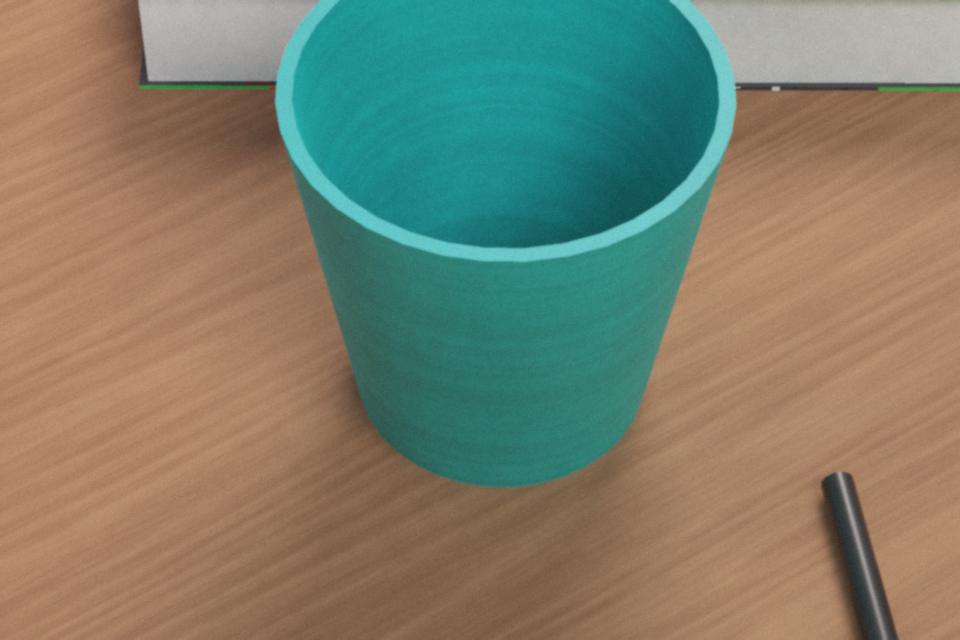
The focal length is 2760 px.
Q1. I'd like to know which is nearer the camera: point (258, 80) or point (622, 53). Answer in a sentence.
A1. Between point (258, 80) and point (622, 53), the lens is nearest to point (622, 53).

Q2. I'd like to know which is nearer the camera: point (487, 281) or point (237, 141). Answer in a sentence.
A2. Between point (487, 281) and point (237, 141), the lens is nearest to point (487, 281).

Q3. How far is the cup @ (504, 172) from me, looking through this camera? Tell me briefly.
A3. The camera depth at the cup @ (504, 172) is 22.2 in.

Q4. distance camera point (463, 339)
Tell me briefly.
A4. The distance between the lens and point (463, 339) is 19.7 in.

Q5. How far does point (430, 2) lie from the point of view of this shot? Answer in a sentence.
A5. Relative to the camera, point (430, 2) sits at a depth of 21.0 in.

